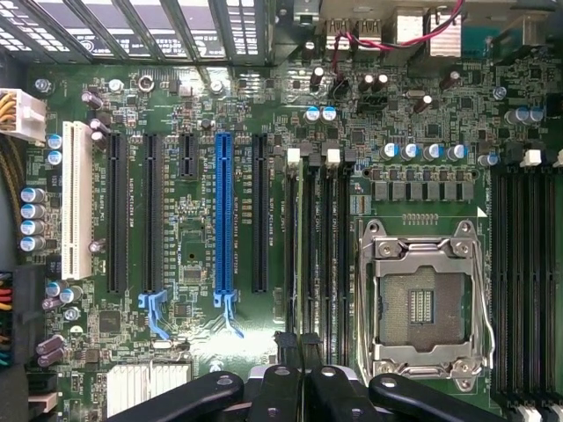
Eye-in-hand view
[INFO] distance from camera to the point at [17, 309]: 177mm
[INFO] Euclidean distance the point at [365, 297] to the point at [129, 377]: 142mm
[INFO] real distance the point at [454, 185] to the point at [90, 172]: 213mm
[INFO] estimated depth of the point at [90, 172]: 198mm
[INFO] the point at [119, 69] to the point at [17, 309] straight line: 143mm
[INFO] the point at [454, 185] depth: 205mm
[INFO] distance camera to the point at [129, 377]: 193mm
